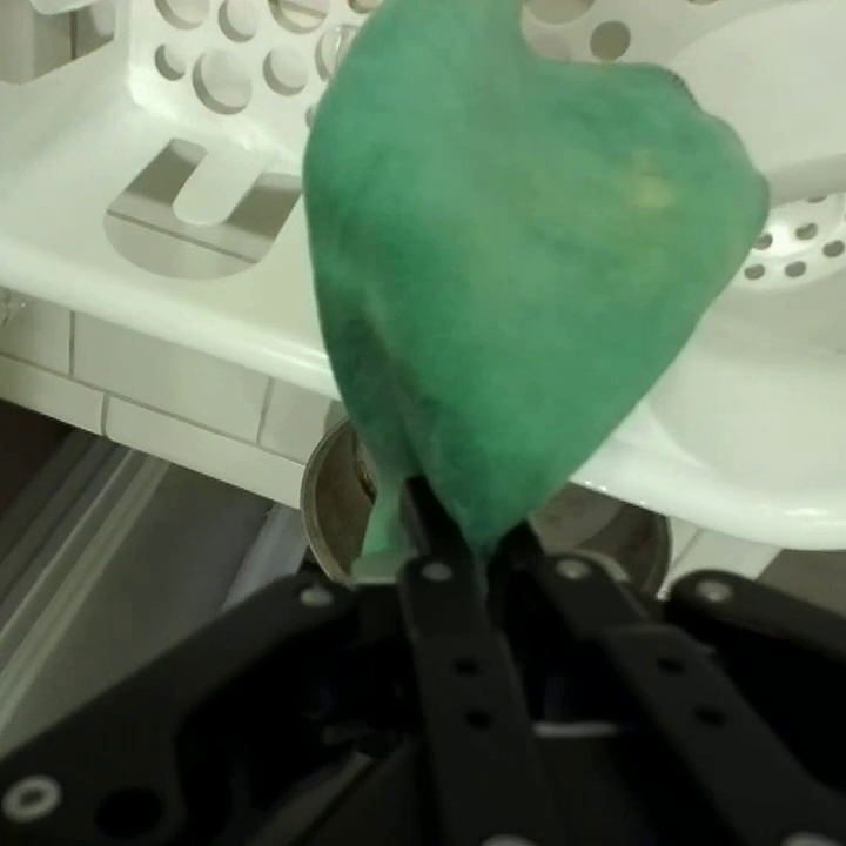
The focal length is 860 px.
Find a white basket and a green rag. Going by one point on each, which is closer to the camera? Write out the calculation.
White basket: at (841, 427), depth ≈ 27.0 cm
Green rag: at (538, 195), depth ≈ 14.0 cm
Comparison: 14.0 < 27.0
Closer: green rag
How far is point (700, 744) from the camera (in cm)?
8.4
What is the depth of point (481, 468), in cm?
13.8
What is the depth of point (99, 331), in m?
0.45
